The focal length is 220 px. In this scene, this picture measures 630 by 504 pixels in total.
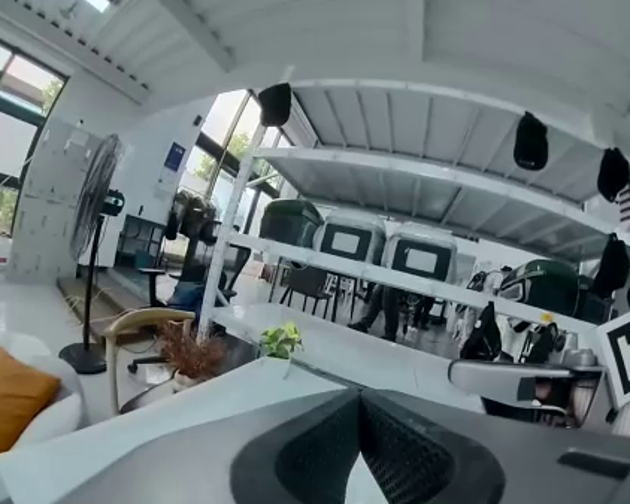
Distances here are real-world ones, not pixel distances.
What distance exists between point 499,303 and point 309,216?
0.88 meters

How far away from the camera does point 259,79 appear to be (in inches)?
81.58

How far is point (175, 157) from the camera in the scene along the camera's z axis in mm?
3746

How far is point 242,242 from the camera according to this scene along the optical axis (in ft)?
3.25

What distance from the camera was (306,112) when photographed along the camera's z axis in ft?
4.32

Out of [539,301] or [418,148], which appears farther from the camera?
[418,148]

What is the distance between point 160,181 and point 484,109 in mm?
4444

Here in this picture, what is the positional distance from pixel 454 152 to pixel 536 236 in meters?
0.69

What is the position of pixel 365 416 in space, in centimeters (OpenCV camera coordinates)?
(2.1, 7.7, 8.6)

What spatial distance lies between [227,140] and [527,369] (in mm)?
5831

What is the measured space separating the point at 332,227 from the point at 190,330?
0.74 metres

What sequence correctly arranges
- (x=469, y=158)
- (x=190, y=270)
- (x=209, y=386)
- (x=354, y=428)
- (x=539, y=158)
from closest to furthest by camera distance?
(x=354, y=428), (x=209, y=386), (x=539, y=158), (x=469, y=158), (x=190, y=270)

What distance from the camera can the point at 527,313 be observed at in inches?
21.17

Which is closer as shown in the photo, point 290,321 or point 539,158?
point 539,158

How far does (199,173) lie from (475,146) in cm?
481.8

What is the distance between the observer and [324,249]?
1031 mm

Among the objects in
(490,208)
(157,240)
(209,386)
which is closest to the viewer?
(209,386)

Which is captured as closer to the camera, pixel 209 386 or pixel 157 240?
pixel 209 386

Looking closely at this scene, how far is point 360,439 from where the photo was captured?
85 millimetres

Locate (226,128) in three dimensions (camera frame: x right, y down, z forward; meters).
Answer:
(-2.020, -2.751, 4.761)

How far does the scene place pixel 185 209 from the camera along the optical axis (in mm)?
3896

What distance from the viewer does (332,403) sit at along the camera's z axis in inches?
3.39

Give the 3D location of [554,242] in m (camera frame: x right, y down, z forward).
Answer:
(1.241, -0.096, 0.795)
